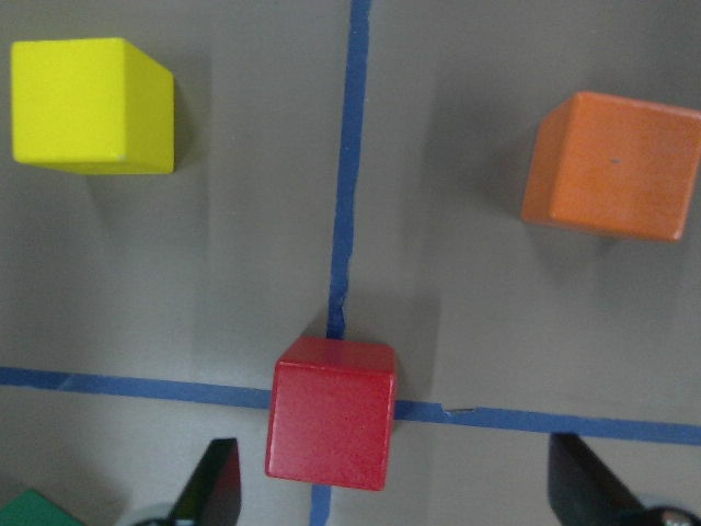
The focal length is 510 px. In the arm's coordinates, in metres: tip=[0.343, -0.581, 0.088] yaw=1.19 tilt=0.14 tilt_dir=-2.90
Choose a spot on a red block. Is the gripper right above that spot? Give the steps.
Red block: at (331, 425)
Spot straight below the gripper: (391, 408)
Gap right in the image ~ -0.024 m
Gap up in the image ~ -0.007 m
Image right, in the arm's axes = (cos(yaw), sin(yaw)) = (cos(1.19), sin(1.19)) = (0.372, 0.928)
Image up, in the arm's axes = (-sin(yaw), cos(yaw)) = (-0.928, 0.372)
Move = gap right * image right + gap up * image up = -0.024 * (0.372, 0.928) + (-0.007) * (-0.928, 0.372) = (-0.002, -0.025) m
Goal = tip + move = (0.343, -0.581) + (-0.002, -0.025) = (0.341, -0.606) m
Length of the move = sqrt((-0.002)**2 + (-0.025)**2) = 0.025 m
Lined up (within 0.02 m)? 0.025 >= 0.02, so no
